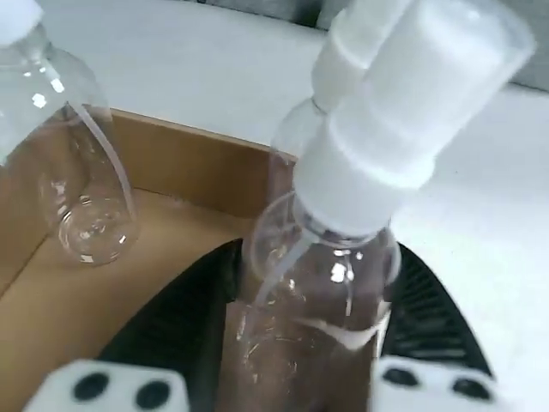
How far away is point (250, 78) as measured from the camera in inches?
11.94

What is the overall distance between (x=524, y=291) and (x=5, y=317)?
0.26 meters

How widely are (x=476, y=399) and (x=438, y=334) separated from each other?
20 millimetres

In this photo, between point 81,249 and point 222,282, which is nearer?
point 222,282

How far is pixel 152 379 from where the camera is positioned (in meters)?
0.07

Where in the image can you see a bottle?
[317, 284]

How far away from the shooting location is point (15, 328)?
17.0 centimetres

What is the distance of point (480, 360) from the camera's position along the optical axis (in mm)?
83

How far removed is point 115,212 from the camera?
195 millimetres

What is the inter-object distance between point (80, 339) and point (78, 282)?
28mm

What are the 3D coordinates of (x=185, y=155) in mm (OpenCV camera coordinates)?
(-48, -25, 191)

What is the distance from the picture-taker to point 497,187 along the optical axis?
0.844 feet

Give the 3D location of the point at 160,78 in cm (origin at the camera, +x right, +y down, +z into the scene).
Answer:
(-9.2, -9.6, 29.2)

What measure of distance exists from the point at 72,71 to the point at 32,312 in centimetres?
11.2

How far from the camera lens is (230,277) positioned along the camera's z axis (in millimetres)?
116

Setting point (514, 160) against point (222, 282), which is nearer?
point (222, 282)

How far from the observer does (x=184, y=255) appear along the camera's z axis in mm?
201

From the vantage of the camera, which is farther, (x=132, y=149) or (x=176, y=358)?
(x=132, y=149)
